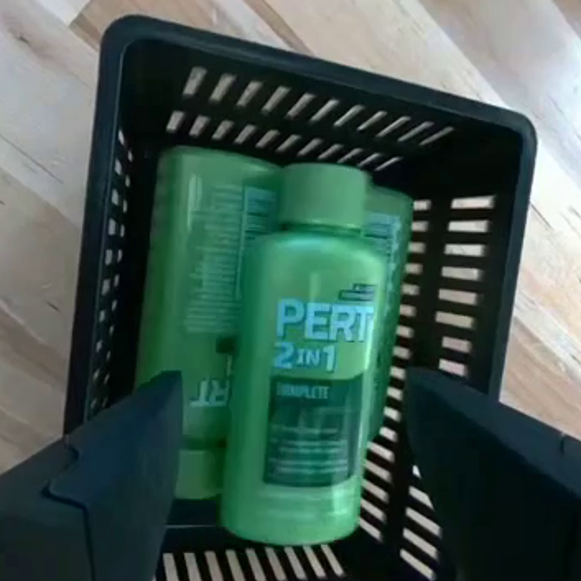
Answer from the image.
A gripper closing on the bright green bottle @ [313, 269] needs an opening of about four centimetres.
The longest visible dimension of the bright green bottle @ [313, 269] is ten centimetres.
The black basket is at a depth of thirteen centimetres.
